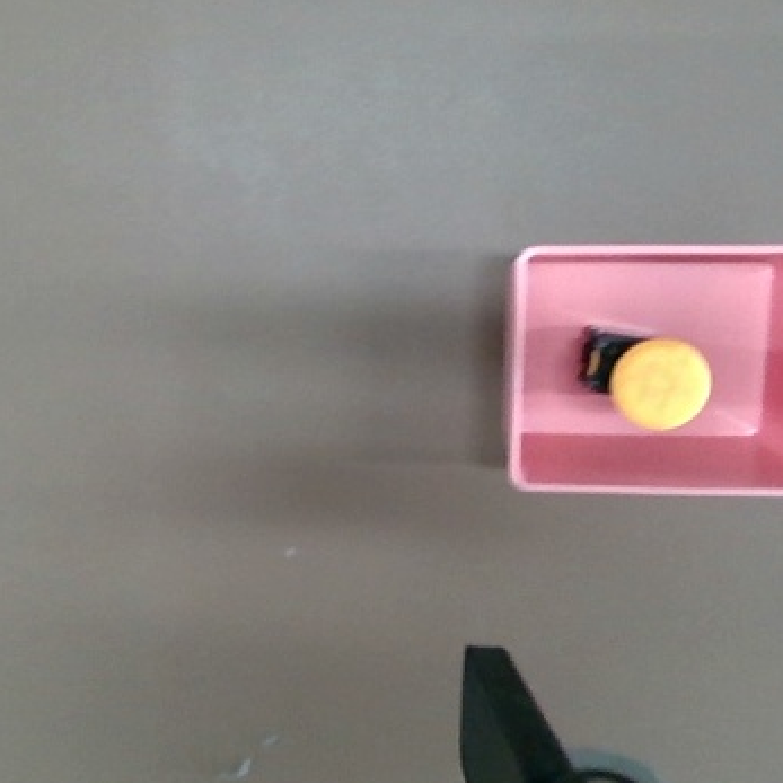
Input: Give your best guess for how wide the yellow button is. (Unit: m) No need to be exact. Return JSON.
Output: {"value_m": 0.04}
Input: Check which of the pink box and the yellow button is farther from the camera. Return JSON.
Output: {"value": "pink box"}
